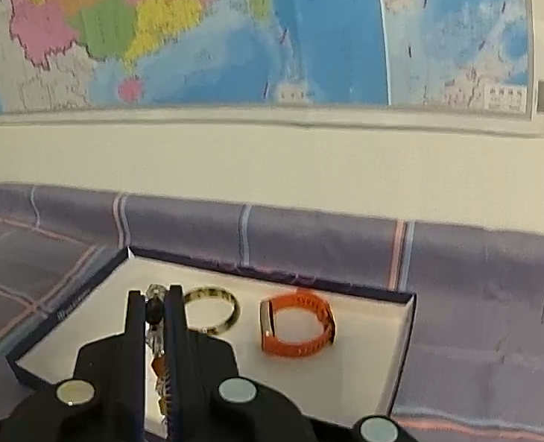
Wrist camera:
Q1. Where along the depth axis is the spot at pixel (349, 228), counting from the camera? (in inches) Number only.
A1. 17.8

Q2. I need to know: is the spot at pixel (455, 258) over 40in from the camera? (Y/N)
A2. N

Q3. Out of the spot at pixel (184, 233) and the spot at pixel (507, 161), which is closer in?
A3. spot at pixel (507, 161)

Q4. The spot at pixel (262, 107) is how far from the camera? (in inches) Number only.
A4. 17.2

